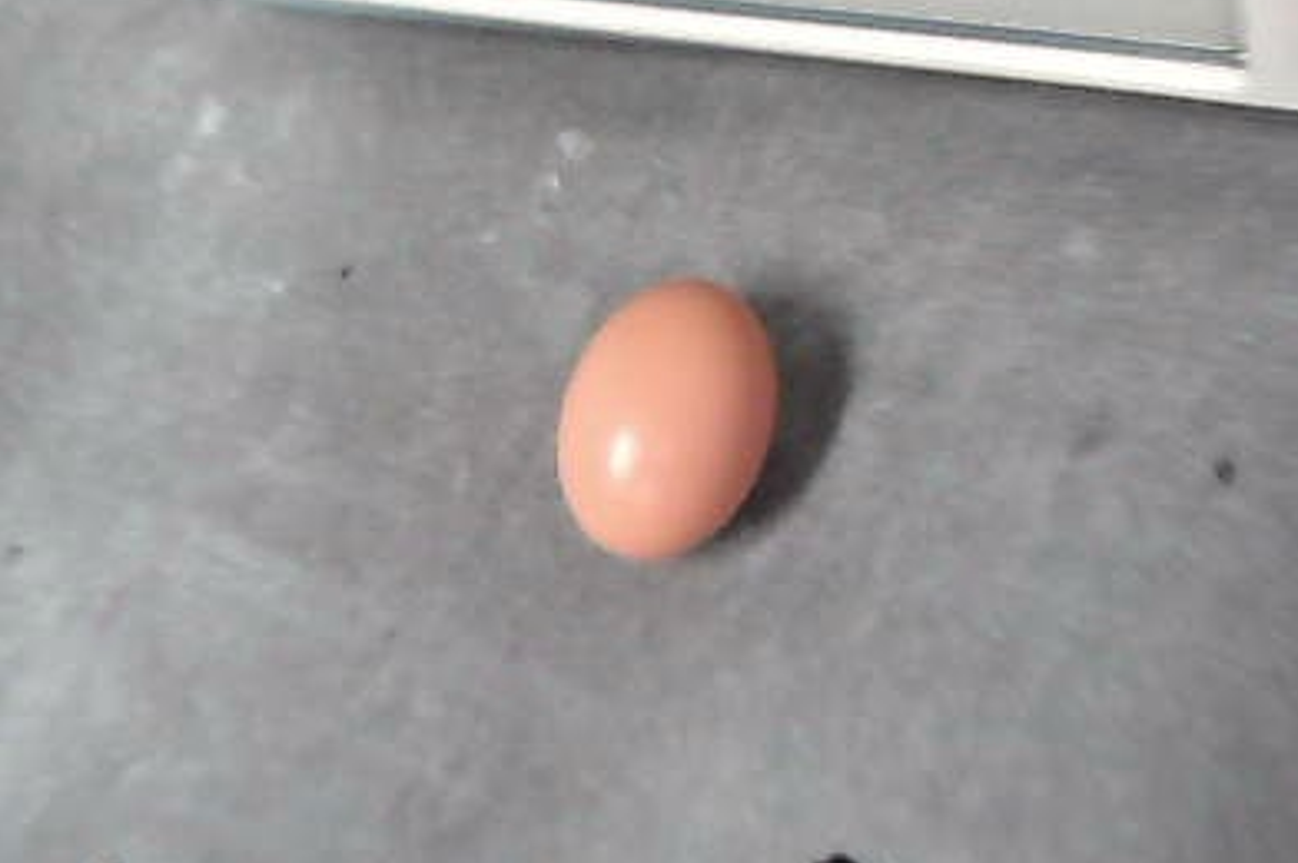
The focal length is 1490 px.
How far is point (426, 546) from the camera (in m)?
0.35
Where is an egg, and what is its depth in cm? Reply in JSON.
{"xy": [672, 393], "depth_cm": 29.3}
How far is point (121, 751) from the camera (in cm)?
37.6
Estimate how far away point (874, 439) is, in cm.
30.9
